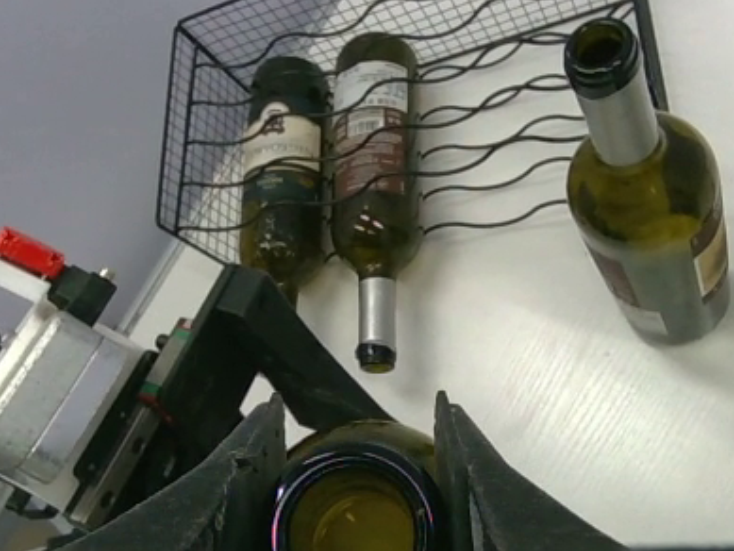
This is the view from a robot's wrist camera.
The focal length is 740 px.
What's the z-distance of the surface at x=89, y=163 from the camera, in millimetres? Roughly is fine. Number only. Answer: 718
What depth does the camera see the surface at x=2, y=251 at, in millimetres? Roughly is fine. Number only. Answer: 203
How much further away from here is the surface at x=689, y=217 than the surface at x=144, y=451, in millimetres? Roughly is fine. Number only. Answer: 95
